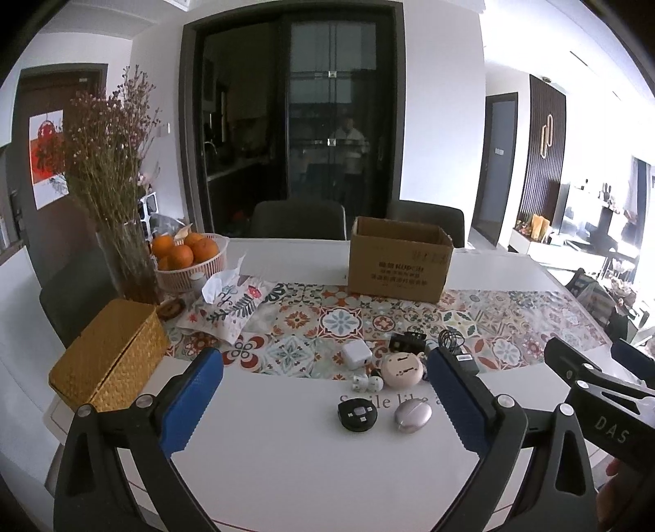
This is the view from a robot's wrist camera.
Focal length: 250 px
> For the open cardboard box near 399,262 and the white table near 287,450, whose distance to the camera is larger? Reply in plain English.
Given the open cardboard box near 399,262 and the white table near 287,450, the farther one from the lens is the open cardboard box.
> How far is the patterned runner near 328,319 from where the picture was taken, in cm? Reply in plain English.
Along the camera's viewing axis, the patterned runner near 328,319 is 53.5 cm out.
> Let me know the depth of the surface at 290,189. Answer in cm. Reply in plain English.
Seen from the camera, the surface at 290,189 lies at a depth of 173.0 cm.
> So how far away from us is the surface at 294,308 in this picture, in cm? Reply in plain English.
The surface at 294,308 lies at roughly 56.6 cm from the camera.
